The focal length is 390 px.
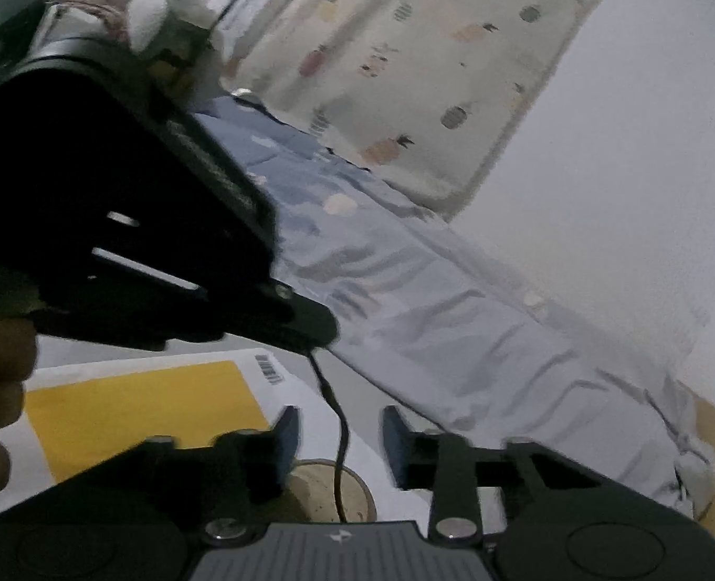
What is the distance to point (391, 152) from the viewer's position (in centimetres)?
130.4

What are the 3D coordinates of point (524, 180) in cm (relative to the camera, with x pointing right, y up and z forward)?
(57.0, 38.1, 122.4)

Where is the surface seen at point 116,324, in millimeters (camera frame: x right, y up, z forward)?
(-97, -12, 138)

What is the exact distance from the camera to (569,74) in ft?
3.738

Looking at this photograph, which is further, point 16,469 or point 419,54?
point 419,54

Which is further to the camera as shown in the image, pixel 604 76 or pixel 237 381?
pixel 604 76

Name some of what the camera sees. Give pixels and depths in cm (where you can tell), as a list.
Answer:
- printed hanging (418, 72): 125.5 cm
- black lace (344, 437)
- bed (444, 303): 81.6 cm

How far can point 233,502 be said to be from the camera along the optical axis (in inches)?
2.38

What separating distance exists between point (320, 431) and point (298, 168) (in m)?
0.812

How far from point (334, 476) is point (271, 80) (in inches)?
58.91

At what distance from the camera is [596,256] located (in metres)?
1.182

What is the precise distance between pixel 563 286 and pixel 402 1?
122.8 cm

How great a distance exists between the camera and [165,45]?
102.5 cm

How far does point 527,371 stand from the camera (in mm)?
757

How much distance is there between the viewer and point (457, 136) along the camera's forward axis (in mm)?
1253

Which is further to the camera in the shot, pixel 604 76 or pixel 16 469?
pixel 604 76

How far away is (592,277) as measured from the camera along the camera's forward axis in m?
1.189

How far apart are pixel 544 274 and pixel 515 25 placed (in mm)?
954
